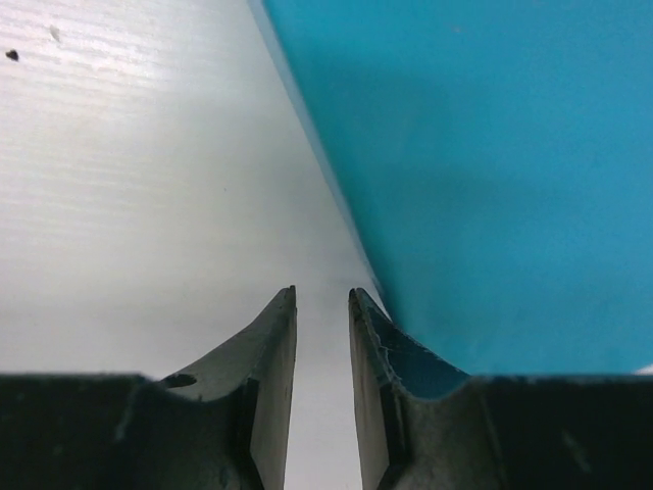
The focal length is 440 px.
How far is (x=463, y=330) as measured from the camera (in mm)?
193

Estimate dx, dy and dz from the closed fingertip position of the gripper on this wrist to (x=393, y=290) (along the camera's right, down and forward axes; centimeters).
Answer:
(2.8, 0.1, 2.8)

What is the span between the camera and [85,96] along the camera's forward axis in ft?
0.41

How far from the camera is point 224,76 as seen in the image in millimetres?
132

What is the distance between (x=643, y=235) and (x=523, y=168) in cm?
7.3

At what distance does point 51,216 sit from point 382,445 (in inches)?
5.02

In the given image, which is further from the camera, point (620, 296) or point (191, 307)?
point (620, 296)

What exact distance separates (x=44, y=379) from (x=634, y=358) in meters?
0.27

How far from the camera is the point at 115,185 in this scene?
0.460ft

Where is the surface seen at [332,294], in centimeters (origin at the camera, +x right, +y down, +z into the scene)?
(0.2, 2.0, 17.9)

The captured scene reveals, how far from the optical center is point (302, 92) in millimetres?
137

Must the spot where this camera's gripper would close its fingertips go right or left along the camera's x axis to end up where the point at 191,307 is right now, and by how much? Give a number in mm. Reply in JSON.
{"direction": "left", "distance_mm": 50}

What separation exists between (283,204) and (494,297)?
100 millimetres

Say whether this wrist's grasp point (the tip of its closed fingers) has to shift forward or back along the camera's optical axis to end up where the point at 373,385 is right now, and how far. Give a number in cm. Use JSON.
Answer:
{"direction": "back", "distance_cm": 7.2}

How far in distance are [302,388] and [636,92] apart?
17.7 centimetres

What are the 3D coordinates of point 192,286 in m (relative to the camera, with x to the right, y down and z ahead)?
(-0.050, 0.015, 0.164)

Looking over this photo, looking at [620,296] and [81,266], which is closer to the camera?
[81,266]

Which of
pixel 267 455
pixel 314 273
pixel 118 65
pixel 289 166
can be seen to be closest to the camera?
pixel 267 455

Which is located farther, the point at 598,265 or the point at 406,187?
the point at 598,265

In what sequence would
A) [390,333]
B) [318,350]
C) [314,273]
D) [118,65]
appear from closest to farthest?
1. [390,333]
2. [118,65]
3. [314,273]
4. [318,350]

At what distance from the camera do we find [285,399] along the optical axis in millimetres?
109

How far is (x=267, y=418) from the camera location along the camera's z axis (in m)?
0.08

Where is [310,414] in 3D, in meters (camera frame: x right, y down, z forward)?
(-0.008, 0.081, 0.211)

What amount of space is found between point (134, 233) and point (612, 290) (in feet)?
0.67

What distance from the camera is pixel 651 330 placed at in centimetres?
22.0

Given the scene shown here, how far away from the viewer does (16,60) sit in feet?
0.39

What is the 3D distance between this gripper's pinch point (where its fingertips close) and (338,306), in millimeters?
35
